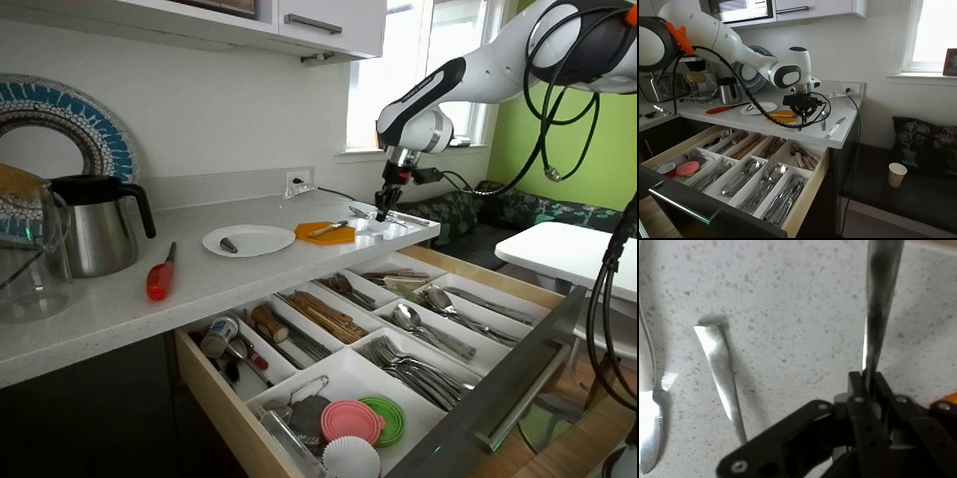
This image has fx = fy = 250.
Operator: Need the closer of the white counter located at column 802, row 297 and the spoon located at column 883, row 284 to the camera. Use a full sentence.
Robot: Between the white counter located at column 802, row 297 and the spoon located at column 883, row 284, the one closer to the camera is the spoon.
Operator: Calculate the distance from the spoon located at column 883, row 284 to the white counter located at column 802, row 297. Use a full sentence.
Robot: Taking depth into account, the spoon located at column 883, row 284 and the white counter located at column 802, row 297 are 5.0 centimetres apart.
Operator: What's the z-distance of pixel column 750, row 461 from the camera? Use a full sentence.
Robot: Along the camera's viewing axis, pixel column 750, row 461 is 8.7 centimetres out.
